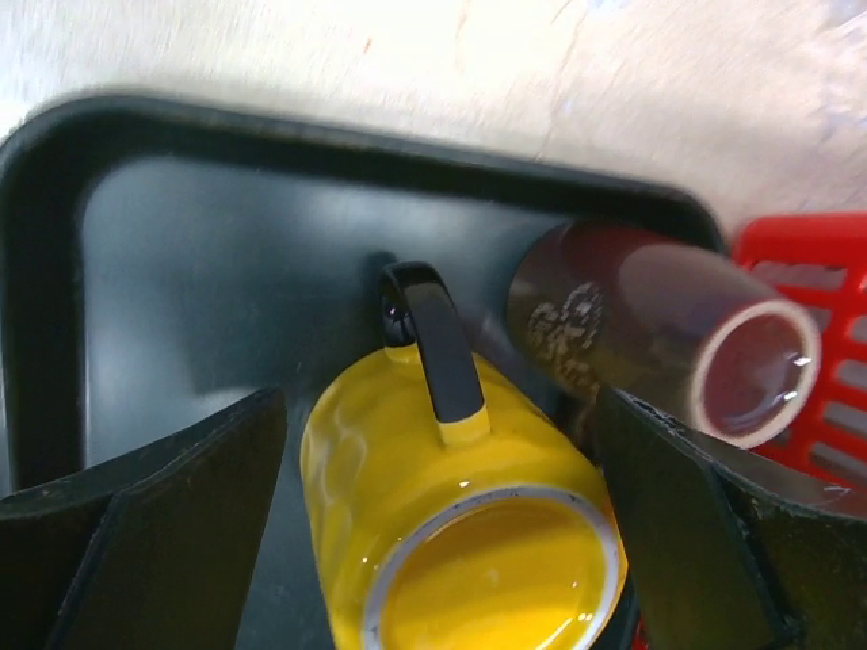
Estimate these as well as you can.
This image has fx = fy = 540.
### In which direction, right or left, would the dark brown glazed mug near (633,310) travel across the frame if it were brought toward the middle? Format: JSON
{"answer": "left"}

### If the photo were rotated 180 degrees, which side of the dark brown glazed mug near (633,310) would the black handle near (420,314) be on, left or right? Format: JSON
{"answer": "right"}

